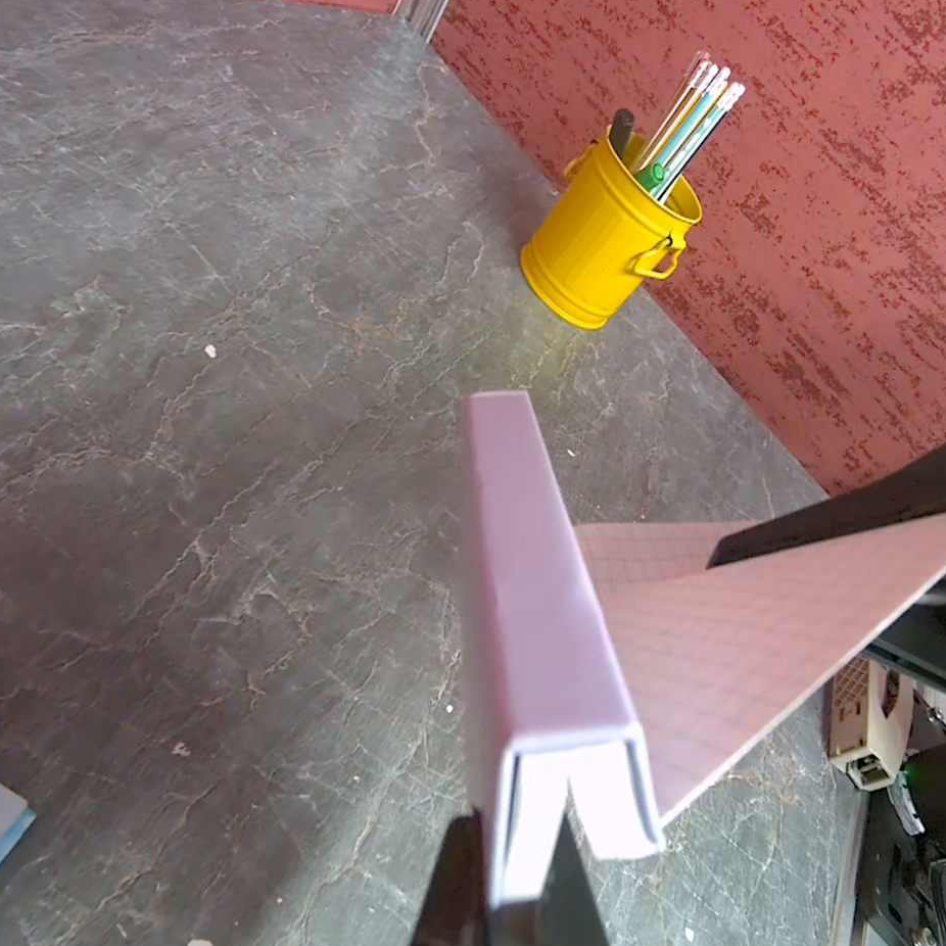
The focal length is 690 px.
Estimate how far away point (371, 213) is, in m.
0.491
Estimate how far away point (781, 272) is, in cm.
67.6
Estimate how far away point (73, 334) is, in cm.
31.0
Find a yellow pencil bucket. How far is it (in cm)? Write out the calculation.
Position in the image: (609, 238)
Edges: (567, 320), (638, 185)
Apparent span = √((638 − 567)² + (320 − 185)²) = 153 px
Physical span ≈ 11.1 cm
Distance from the camera = focal length × physical span / apparent span = 690 × 11.1 / 153 = 50.1 cm
